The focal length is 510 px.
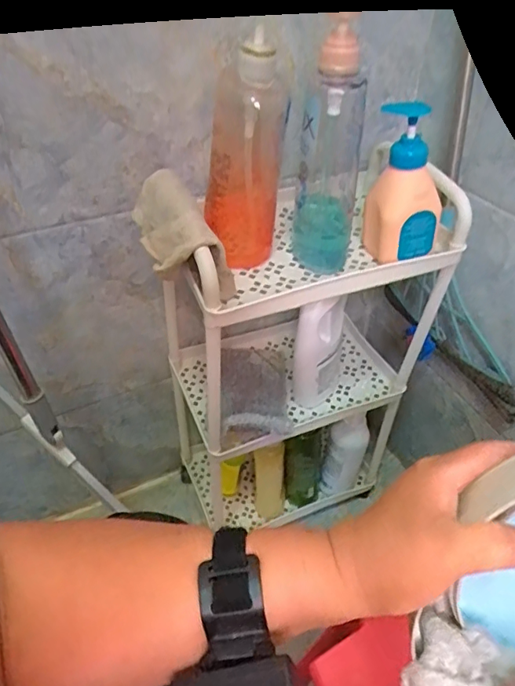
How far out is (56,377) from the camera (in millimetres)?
724

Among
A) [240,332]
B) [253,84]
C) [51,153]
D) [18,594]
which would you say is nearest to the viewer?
[18,594]

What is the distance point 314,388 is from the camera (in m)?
0.720

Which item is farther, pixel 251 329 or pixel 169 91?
pixel 251 329

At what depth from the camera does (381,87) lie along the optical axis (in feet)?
2.192

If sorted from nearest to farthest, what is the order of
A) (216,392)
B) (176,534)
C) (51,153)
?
(176,534) < (51,153) < (216,392)

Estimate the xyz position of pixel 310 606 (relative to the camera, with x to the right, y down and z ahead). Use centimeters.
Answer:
(2.9, 14.5, 28.1)

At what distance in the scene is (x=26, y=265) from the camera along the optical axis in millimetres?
598

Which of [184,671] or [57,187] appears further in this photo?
[57,187]

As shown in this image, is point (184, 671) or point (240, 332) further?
point (240, 332)

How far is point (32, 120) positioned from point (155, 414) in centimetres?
50.8

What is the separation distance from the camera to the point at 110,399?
2.608ft

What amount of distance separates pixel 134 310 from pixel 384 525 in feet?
1.691

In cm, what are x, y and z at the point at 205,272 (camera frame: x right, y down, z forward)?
(-4.8, -6.5, 47.3)

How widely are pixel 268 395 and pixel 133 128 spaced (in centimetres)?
40.7

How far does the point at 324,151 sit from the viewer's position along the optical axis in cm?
51.2

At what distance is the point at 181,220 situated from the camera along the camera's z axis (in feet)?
1.554

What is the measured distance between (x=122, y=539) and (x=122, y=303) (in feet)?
1.452

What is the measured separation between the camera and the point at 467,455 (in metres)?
0.299

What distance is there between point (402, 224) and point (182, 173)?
0.876ft

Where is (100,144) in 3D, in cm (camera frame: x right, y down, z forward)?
(-16.6, -21.0, 53.8)

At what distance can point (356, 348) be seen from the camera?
835 millimetres

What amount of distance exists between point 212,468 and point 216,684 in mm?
731
